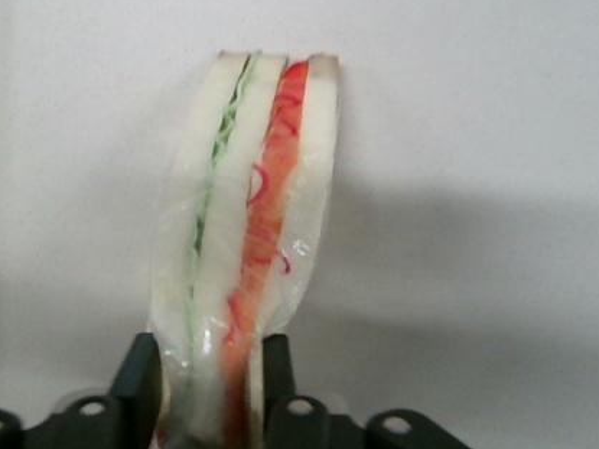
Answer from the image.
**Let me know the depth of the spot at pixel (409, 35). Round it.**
8 in

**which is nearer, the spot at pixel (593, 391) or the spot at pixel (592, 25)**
the spot at pixel (592, 25)

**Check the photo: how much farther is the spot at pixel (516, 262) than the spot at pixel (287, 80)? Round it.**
2 in

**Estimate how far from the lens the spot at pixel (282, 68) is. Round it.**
7 in

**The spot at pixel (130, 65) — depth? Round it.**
8 in

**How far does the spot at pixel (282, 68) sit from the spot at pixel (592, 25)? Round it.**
5 in

